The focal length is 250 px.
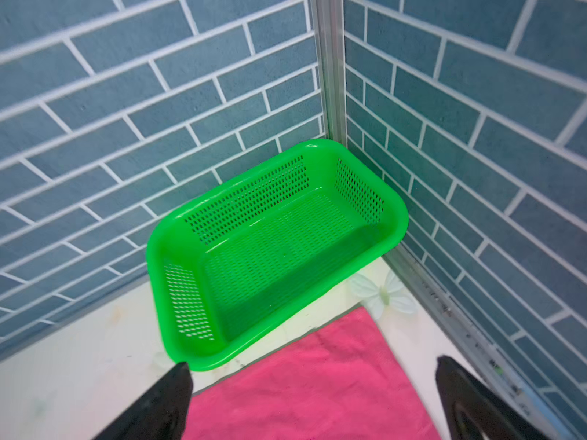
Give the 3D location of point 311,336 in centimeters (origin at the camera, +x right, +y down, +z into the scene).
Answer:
(2.9, 16.8, 37.9)

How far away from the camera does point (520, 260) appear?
0.26m

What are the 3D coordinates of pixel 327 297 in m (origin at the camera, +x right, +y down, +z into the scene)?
(0.058, 0.122, 0.408)

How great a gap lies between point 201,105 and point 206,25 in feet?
0.31

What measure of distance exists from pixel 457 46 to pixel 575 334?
292mm

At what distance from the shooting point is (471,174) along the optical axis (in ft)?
0.89

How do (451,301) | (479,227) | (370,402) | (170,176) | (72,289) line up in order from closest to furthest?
(479,227)
(370,402)
(451,301)
(170,176)
(72,289)

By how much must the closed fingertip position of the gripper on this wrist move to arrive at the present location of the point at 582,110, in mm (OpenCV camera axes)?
(196, -124, 69)

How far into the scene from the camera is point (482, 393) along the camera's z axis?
6.8cm

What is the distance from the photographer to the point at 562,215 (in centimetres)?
20.0

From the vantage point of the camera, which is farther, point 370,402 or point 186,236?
point 186,236

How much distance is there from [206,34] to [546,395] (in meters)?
0.61

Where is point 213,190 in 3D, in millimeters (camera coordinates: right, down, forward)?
(-141, -49, 448)

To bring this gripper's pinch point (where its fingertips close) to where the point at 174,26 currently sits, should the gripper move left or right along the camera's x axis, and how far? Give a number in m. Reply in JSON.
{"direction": "left", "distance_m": 0.145}

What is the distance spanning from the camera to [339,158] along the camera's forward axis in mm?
454

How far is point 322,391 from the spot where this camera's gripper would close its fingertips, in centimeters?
29.9

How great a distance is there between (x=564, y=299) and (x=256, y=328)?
326 millimetres

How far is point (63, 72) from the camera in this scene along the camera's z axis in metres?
0.29

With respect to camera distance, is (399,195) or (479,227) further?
(399,195)

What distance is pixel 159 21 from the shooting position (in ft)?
0.96

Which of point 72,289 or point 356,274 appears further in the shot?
point 72,289

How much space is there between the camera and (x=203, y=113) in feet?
1.25

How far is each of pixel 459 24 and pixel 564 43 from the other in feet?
0.28

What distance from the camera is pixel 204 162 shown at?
43.5cm

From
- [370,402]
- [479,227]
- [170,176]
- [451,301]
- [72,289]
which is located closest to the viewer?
[479,227]

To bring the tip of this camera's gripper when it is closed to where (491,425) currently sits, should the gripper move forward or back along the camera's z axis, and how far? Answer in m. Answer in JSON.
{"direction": "back", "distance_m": 0.031}

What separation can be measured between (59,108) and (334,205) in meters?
0.42
